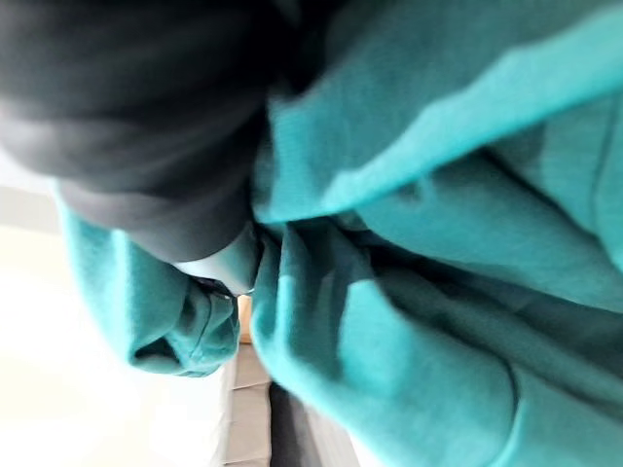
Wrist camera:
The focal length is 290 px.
Can you tell how far the surface at (211,225) is from the camera?
(A) 4 cm
(B) 7 cm
(C) 3 cm
B
How far is the surface at (212,125) from where the picture was taken?
(A) 12 cm
(B) 2 cm
(C) 5 cm
C
Give me the range from the camera to the surface at (498,385).
(A) 3 cm
(B) 6 cm
B
Report the depth value at the surface at (601,450).
(A) 10 cm
(B) 6 cm
B
